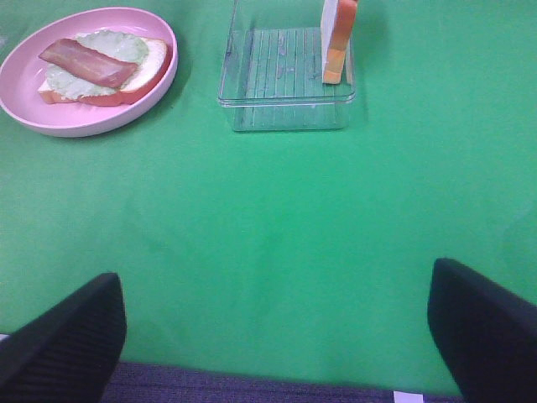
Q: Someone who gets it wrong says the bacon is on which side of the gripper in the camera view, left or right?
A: right
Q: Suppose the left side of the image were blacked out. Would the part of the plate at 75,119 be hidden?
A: yes
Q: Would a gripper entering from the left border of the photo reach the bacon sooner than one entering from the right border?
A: yes
